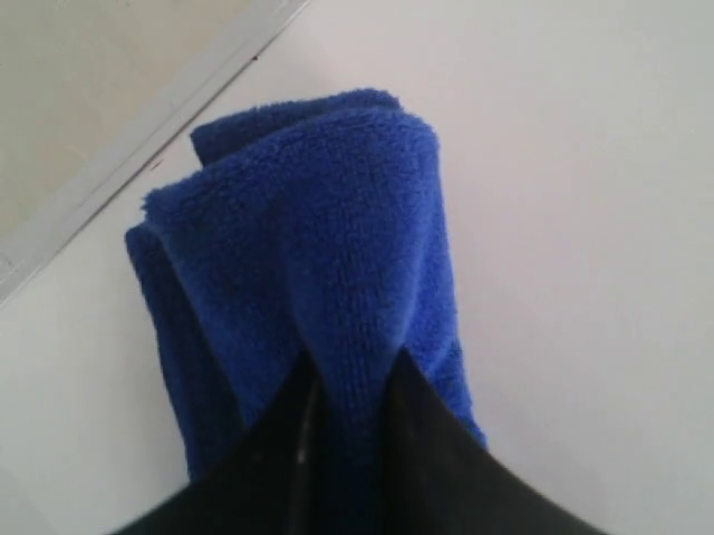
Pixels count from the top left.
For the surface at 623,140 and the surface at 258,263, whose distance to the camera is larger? The surface at 623,140.
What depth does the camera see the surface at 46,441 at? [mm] Approximately 155 millimeters.
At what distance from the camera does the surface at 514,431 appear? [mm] Approximately 147 millimeters.
